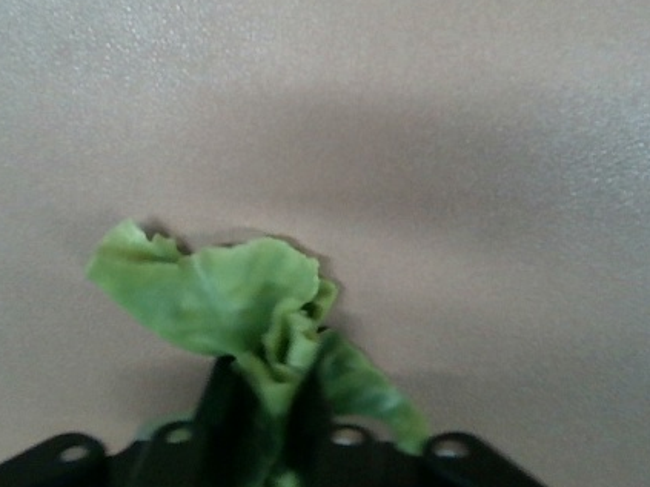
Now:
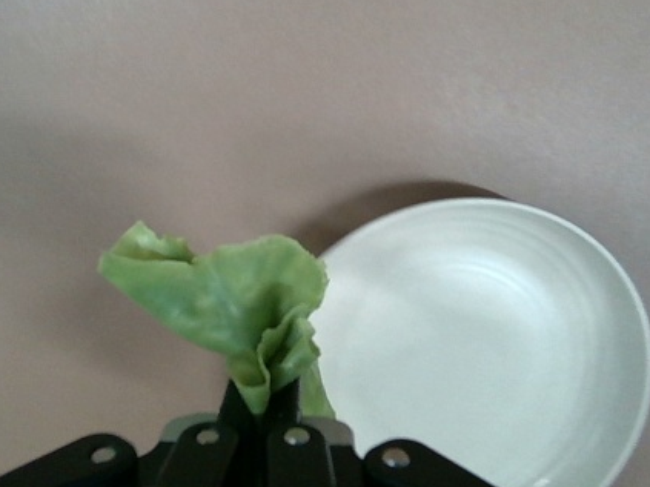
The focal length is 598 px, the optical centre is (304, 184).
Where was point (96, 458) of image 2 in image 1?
on the gripper
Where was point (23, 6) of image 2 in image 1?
[387, 247]
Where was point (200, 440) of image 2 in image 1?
on the gripper
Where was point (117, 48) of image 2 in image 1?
[551, 297]
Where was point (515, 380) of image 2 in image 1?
out of view
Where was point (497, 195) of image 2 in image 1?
out of view
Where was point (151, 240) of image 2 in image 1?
moved
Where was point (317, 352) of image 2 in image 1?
moved
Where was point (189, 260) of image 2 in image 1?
moved
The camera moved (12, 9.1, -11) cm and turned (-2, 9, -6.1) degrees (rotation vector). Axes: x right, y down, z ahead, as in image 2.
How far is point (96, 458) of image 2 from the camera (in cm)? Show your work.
In image 1: it moves with the camera, so can't triangulate
Depth by eye ≈ 11.0 cm
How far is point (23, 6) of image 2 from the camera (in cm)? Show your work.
In image 1: (387, 247)
Lens distortion: small
With the camera's turn undone = (387, 247) rotated by (2, -9, 6.1) degrees = (287, 229)
Disparity in x = 287 - 23 = 264 px
Pixels from centre = 287 - 304 = -17 px
Depth = (focal length * move right - pixels from centre * move ahead) / disparity = (598 * 12 - (-17) * (-11)) / 264 = (7176 - 187) / 264 = 6989 / 264 = 26.5 cm
